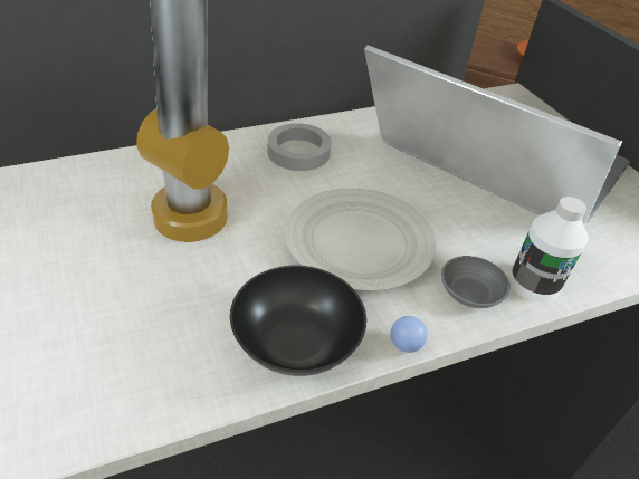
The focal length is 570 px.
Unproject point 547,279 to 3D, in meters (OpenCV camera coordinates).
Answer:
(0.284, 0.050, 0.717)

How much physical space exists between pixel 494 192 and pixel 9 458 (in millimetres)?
743

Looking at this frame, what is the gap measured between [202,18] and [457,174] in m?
0.49

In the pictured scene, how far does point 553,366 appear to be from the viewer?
128.8cm

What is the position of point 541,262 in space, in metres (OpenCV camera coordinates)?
(0.272, 0.029, 0.705)

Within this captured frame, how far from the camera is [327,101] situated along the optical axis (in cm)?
126.5

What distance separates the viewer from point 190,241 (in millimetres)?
773

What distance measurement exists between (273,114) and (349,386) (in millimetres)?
753

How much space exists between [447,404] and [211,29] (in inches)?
48.31

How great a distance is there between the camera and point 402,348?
2.134 feet

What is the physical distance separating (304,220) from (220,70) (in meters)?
0.47

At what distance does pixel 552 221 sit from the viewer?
687 mm

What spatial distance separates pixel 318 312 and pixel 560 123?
365 mm

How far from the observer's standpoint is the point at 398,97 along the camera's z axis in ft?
2.79

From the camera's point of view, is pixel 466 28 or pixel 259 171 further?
pixel 466 28

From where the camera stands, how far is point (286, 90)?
1.21 meters

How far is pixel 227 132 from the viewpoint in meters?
0.99

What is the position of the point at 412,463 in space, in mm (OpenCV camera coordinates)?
(252, 608, 1538)

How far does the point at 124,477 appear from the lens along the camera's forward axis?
1.45 metres
